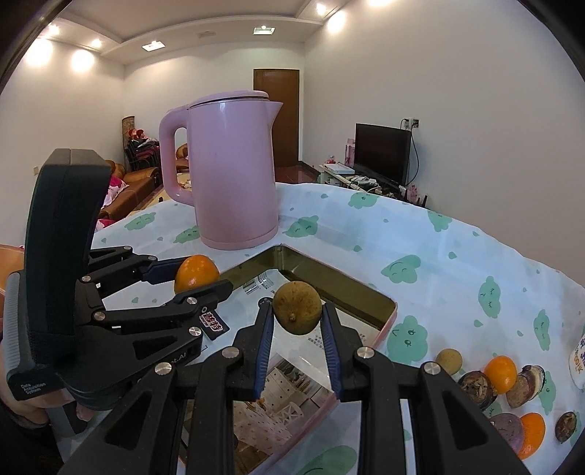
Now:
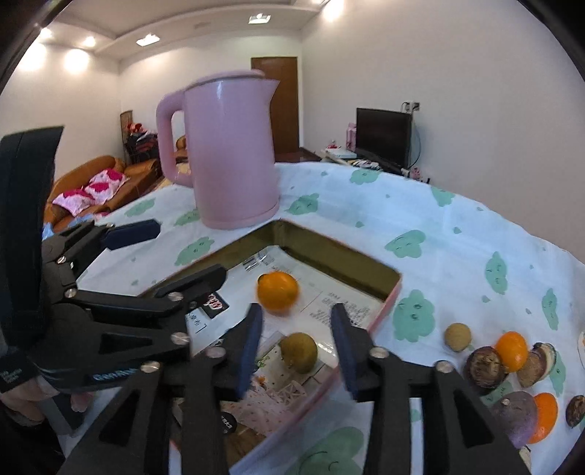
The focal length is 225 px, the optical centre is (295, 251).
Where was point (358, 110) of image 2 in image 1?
[358, 125]
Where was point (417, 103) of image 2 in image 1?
[416, 120]
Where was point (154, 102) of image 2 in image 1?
[157, 111]
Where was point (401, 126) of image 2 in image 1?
[400, 143]
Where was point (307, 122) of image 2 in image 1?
[307, 136]
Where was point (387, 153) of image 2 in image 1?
[385, 170]
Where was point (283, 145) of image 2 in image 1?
[282, 159]
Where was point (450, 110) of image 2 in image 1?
[449, 128]
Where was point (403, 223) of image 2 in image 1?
[400, 248]
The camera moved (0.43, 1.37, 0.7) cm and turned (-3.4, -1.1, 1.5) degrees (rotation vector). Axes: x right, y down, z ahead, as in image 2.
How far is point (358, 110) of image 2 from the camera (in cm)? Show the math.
In image 1: (358, 125)
Lens distortion: too large to triangulate
Depth by eye ≈ 179.0 cm
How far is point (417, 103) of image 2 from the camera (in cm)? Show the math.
In image 1: (416, 120)
Lens distortion: too large to triangulate
Depth by eye ≈ 123.9 cm
